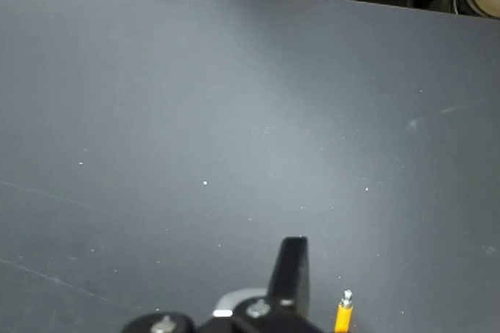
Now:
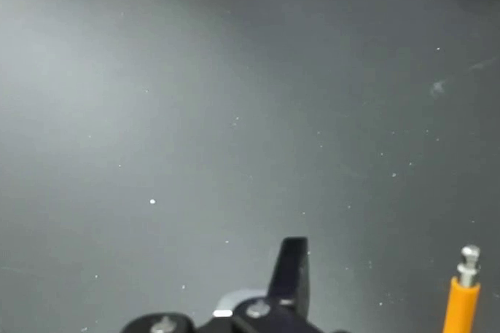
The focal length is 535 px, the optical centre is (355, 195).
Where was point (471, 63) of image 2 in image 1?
[446, 108]
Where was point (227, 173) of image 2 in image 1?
[256, 171]
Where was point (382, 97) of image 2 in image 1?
[374, 128]
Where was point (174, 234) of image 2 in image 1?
[217, 211]
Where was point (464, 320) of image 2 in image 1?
[347, 328]
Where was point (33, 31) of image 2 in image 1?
[132, 33]
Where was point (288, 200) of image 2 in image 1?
[294, 198]
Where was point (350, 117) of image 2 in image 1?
[348, 141]
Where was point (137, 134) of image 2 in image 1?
[199, 131]
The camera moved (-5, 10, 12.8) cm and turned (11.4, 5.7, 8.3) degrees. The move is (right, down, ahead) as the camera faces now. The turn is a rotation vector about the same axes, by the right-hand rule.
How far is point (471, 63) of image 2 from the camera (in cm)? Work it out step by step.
In image 1: (446, 108)
Lens distortion: small
Corrected for the turn = (446, 108) rotated by (-11.4, -5.7, -8.3) degrees = (386, 207)
Shift in y = 207 - 63 = 144 px
Pixels from centre = 207 - 195 = 12 px
Depth = (focal length * move down - pixels from centre * move ahead) / shift = (535 * 10 - 12 * 12.8) / 144 = (5350 - 153.6) / 144 = 5196.4 / 144 = 36.1 cm
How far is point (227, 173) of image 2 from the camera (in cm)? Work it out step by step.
In image 1: (256, 171)
Lens distortion: small
Corrected for the turn = (256, 171) rotated by (-11.4, -5.7, -8.3) degrees = (203, 298)
Shift in y = 298 - 173 = 125 px
Pixels from centre = 298 - 195 = 103 px
Depth = (focal length * move down - pixels from centre * move ahead) / shift = (535 * 10 - 103 * 12.8) / 125 = (5350 - 1318.4) / 125 = 4031.6 / 125 = 32.3 cm
